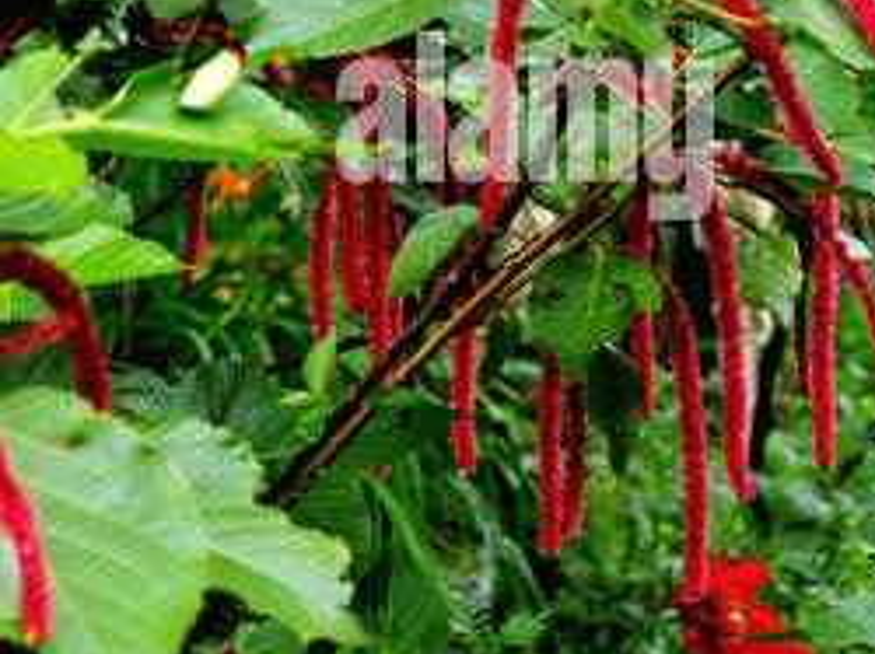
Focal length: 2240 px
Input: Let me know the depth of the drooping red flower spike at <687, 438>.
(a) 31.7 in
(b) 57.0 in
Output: (b)
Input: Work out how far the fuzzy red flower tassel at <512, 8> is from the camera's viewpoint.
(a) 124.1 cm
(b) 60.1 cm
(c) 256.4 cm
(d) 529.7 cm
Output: (a)
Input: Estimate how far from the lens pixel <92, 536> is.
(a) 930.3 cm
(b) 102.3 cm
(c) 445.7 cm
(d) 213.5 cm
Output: (b)
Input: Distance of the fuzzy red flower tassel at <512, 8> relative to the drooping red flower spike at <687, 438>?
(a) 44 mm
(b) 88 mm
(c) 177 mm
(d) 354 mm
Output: (d)
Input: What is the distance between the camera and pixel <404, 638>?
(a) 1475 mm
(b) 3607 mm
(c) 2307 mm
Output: (a)
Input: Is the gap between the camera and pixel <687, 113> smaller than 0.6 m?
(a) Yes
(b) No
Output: (b)
